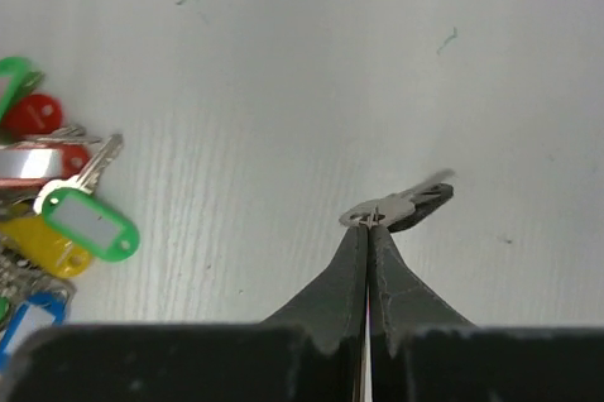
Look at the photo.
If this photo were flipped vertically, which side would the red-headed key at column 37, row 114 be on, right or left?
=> left
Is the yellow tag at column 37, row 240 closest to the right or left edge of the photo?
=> left
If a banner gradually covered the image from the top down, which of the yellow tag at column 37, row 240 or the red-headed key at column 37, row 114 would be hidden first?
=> the red-headed key
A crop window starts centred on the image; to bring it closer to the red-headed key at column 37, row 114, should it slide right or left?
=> left
